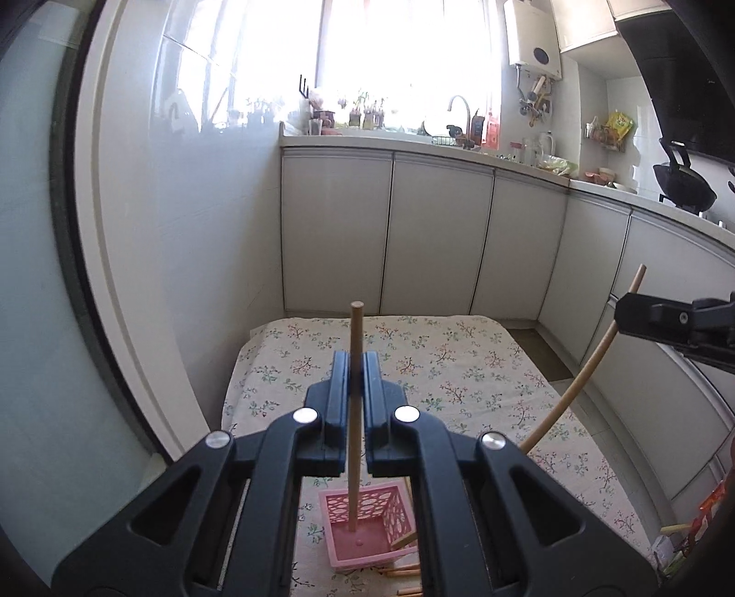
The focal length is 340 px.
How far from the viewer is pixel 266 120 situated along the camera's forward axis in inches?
27.84

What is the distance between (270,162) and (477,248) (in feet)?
2.701

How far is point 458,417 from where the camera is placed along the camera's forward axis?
410mm

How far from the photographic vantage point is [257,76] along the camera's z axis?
0.561 metres

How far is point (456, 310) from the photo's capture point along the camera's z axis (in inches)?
45.34

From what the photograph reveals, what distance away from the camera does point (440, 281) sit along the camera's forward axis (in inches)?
43.21

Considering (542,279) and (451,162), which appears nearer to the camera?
(451,162)

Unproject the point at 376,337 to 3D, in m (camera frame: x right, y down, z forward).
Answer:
(0.048, 0.105, 0.609)

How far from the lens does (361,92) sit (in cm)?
130.1

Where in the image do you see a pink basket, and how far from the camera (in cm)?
(368, 528), 23.3 cm

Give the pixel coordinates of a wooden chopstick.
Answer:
[354, 413]

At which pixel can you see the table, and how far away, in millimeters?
(460,368), 526 millimeters

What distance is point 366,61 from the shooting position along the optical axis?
1246 millimetres

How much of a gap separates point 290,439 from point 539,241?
1282 millimetres

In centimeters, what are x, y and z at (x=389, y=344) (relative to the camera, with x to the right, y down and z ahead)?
(7.4, 11.8, 58.7)

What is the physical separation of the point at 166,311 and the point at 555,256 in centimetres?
137.2

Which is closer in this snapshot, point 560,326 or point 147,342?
point 147,342

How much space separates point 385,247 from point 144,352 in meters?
0.935

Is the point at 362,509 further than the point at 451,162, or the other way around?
the point at 451,162

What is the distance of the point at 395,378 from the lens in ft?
1.632
